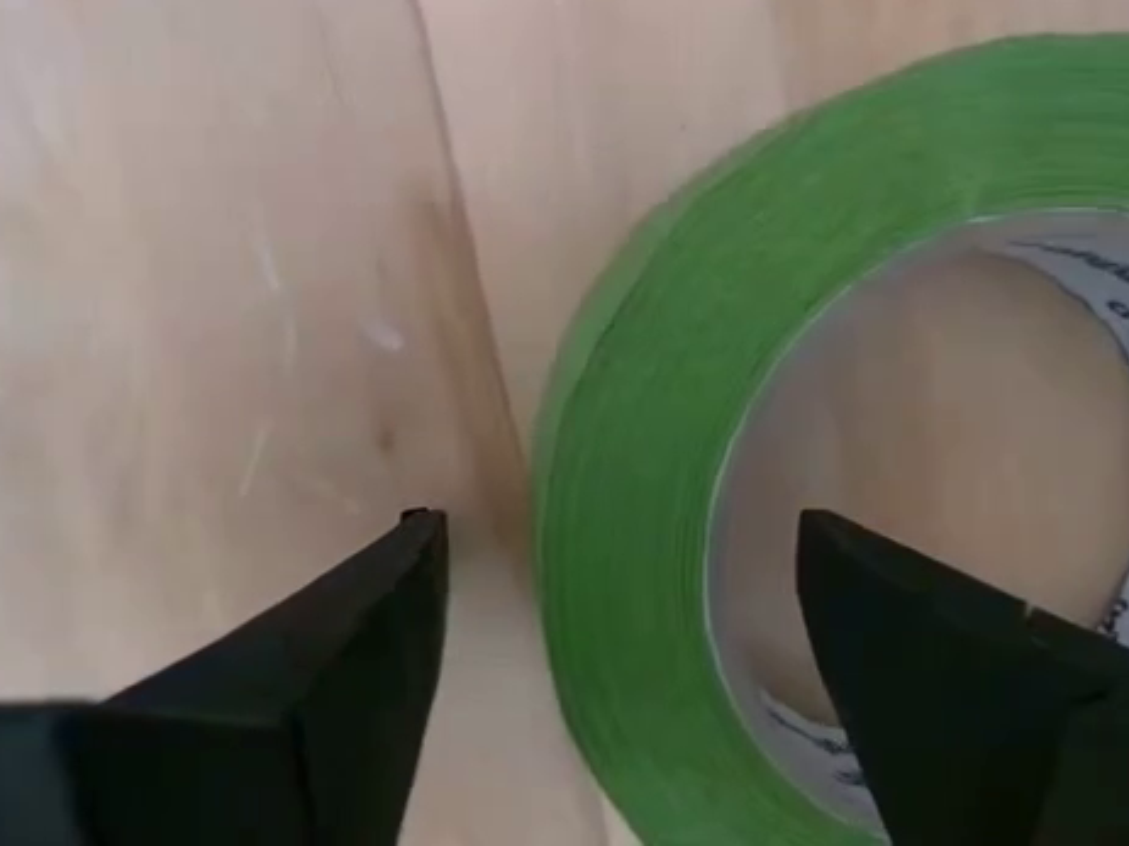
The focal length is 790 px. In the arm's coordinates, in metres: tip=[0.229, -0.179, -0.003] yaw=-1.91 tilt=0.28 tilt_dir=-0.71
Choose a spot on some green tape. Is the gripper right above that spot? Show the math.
Green tape: pixel (918, 432)
Spot straight below the gripper: (630, 553)
Gap right in the image ≈ 0.045 m
Gap up in the image ≈ 0.016 m
Image right, in the arm's axes = (cos(yaw), sin(yaw)) = (cos(-1.91), sin(-1.91)) = (-0.333, -0.943)
Image up, in the arm's axes = (-sin(yaw), cos(yaw)) = (0.943, -0.333)
Move = gap right × image right + gap up × image up = 0.045 × (-0.333, -0.943) + 0.016 × (0.943, -0.333) = (0.000, -0.048) m
Goal = tip + move = (0.229, -0.179) + (0.000, -0.048) = (0.229, -0.227) m
Length of the move = √(0.000² + (-0.048)²) = 0.048 m
Lined up (within 0.02 m)? 0.048 ≥ 0.02, so no
